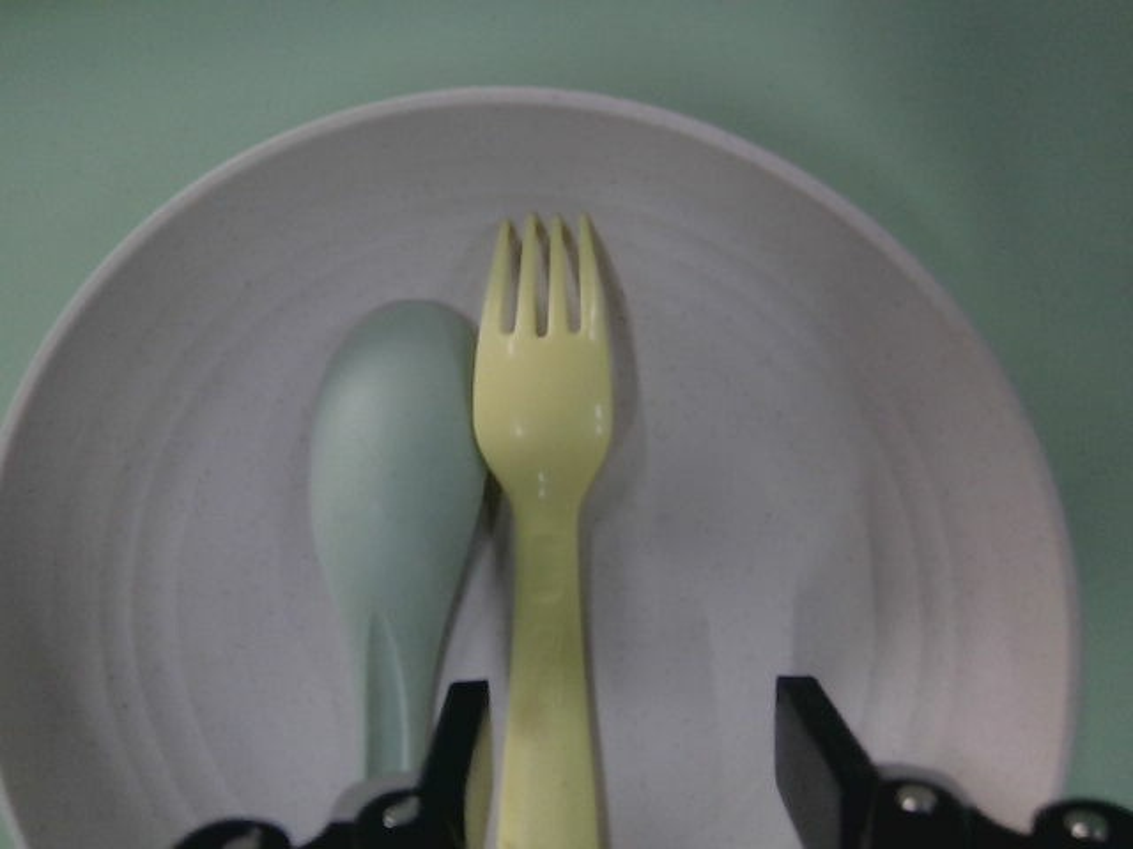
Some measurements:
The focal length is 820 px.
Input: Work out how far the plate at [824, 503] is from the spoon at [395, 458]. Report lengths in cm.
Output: 8.3
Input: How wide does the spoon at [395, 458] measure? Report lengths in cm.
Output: 2.9
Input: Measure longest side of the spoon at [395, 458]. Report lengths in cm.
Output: 8.6
